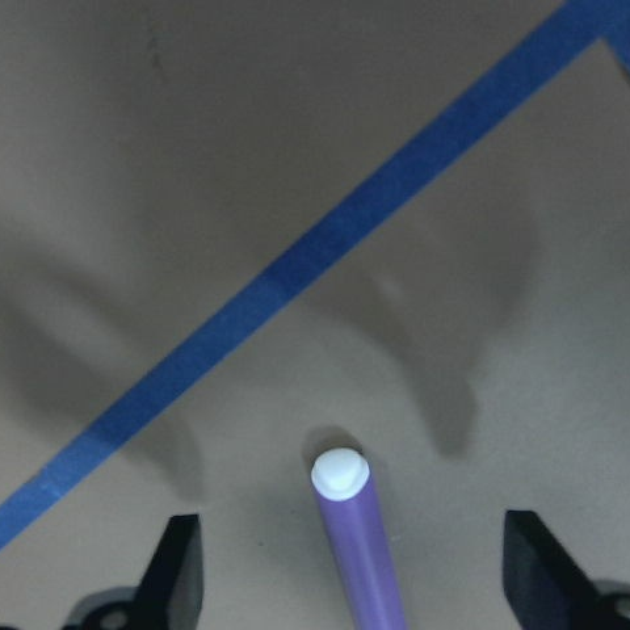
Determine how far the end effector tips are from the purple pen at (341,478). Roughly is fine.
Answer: 2 cm
